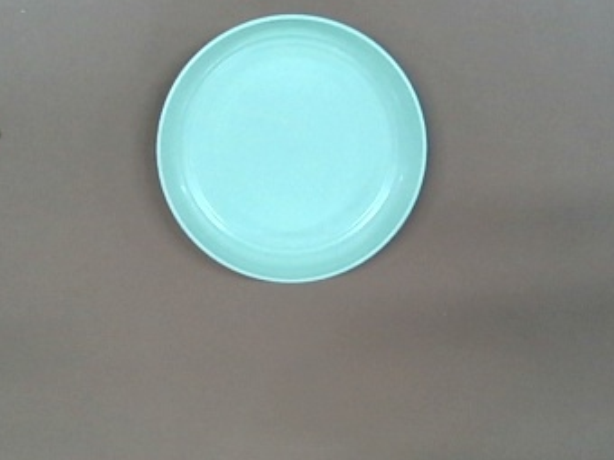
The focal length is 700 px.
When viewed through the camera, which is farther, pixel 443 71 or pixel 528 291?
pixel 528 291

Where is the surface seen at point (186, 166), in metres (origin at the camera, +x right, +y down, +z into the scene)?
(-0.092, -0.048, 0.528)

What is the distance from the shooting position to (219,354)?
22.70 inches

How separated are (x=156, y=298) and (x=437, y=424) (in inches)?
10.32

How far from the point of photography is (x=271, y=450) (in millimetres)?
601

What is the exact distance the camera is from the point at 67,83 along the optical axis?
518 mm

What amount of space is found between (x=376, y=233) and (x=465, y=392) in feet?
0.545

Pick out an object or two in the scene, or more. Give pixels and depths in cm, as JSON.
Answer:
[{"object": "green plate", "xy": [291, 148], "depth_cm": 53.4}]

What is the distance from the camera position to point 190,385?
0.582 metres

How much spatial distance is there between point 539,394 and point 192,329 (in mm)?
298

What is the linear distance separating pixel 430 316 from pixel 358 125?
169 mm

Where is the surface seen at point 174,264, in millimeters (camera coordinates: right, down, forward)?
(-107, 28, 556)

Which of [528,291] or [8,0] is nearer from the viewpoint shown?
[8,0]

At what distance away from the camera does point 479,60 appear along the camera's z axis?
20.85 inches

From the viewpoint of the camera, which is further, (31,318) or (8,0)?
(31,318)

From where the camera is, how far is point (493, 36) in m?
0.526

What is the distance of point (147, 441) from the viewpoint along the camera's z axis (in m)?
0.593

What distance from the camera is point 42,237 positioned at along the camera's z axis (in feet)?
1.787
